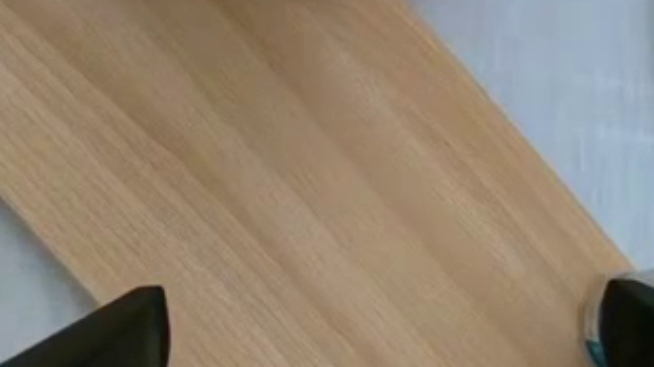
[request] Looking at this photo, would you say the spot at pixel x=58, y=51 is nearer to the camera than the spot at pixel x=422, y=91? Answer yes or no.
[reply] Yes
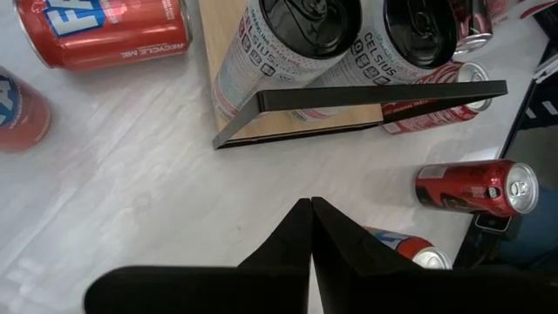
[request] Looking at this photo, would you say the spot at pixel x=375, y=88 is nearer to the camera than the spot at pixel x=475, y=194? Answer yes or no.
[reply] Yes
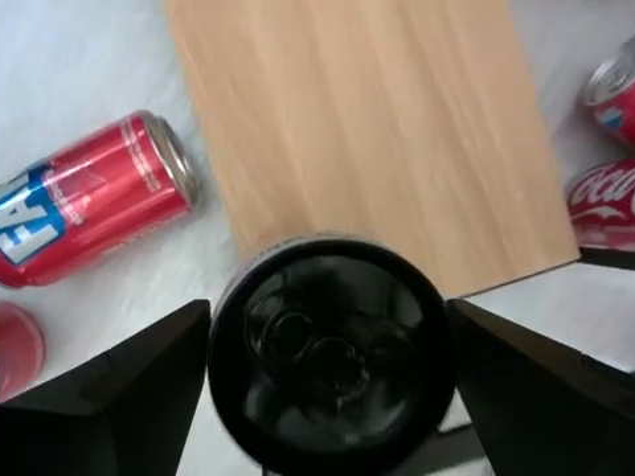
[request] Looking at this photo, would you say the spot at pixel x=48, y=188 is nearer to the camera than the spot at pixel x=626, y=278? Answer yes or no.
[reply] Yes
